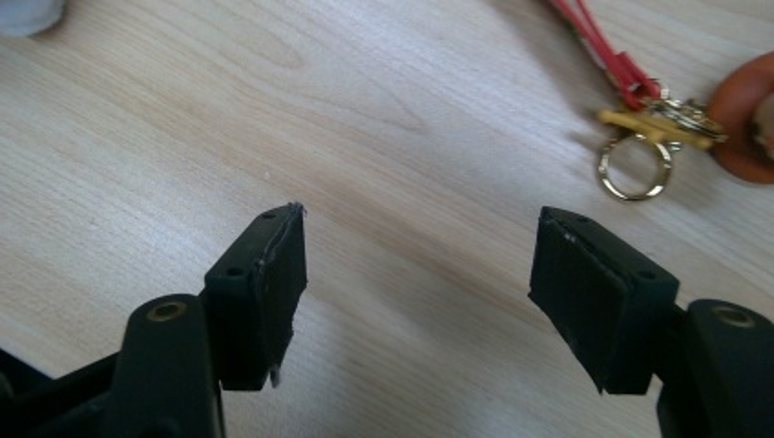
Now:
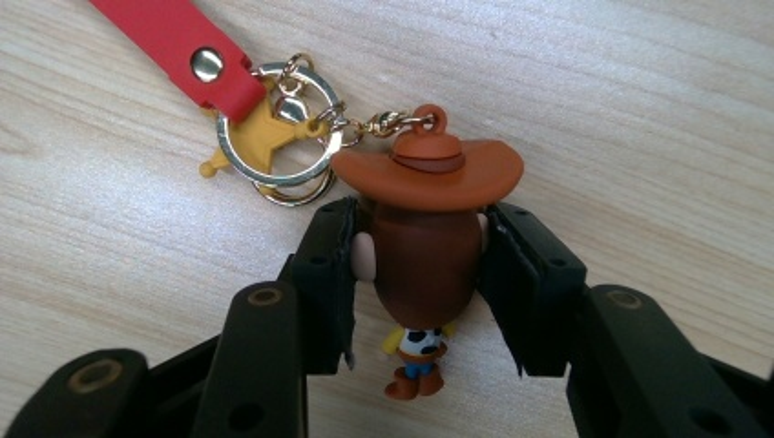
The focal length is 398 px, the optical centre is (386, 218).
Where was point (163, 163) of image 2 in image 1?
[523, 153]
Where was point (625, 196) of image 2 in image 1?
out of view
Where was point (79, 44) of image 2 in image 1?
[481, 60]
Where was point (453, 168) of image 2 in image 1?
out of view
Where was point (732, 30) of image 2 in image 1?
out of view
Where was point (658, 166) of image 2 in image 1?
out of view
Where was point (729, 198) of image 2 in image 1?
out of view
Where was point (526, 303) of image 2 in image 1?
on the gripper
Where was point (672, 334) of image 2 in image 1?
on the gripper
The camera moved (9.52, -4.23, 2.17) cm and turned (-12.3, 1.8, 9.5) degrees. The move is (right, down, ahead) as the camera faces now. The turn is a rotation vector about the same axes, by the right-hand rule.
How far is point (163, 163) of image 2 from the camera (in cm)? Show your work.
Same point in image 1: (523, 153)
Lens distortion: small
With the camera's turn undone = (523, 153) rotated by (12.3, -1.8, -9.5) degrees = (497, 40)
Parallax in x = 497 - 163 = 334 px
Pixels from centre = 497 - 386 = 111 px
Depth = (focal length * move right - pixels from centre * move ahead) / parallax = (398 * 9.52 - 111 * 2.17) / 334 = (3788.96 - 240.87) / 334 = 3548.09 / 334 = 10.6 cm
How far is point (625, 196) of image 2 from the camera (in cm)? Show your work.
Same point in image 1: out of view, so can't triangulate
Estimated depth: about 10.7 cm
